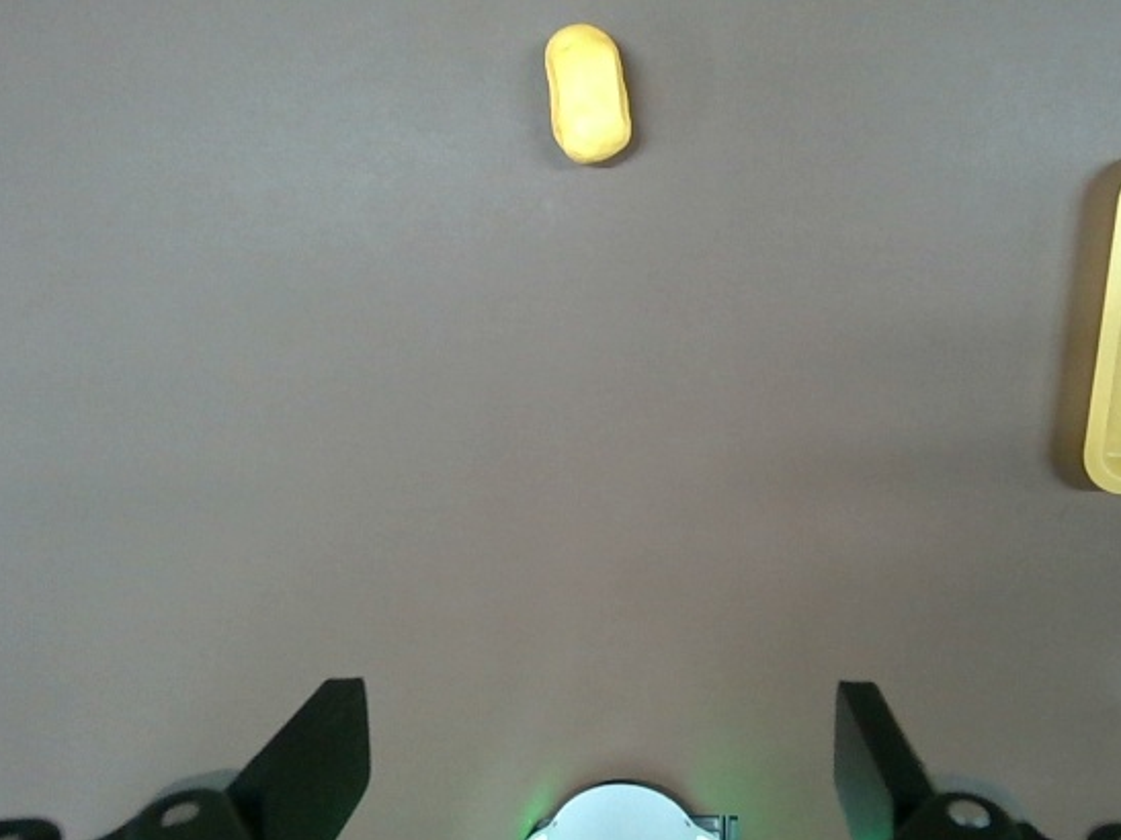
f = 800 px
Prompt: Tell me if the potato is wider than 2.6 cm.
Response: Yes

Prompt: What is the true 3D distance from the tray at (1109, 343) to the potato at (589, 95), in centimetres? Number only.
Response: 43.2

Prompt: Measure longest side of the potato. I need it in centimetres. Number only.
Response: 9.3

